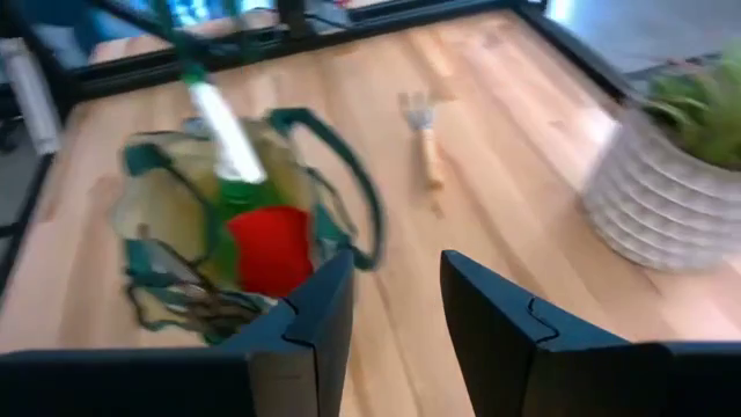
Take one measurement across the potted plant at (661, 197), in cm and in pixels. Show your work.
Physical size ≈ 16.2 cm
Endpoints: (661, 75), (661, 269)
Apparent size = 269 - 75 = 194 px
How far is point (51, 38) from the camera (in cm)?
52.6
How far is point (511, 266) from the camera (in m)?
0.35
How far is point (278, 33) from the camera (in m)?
0.61
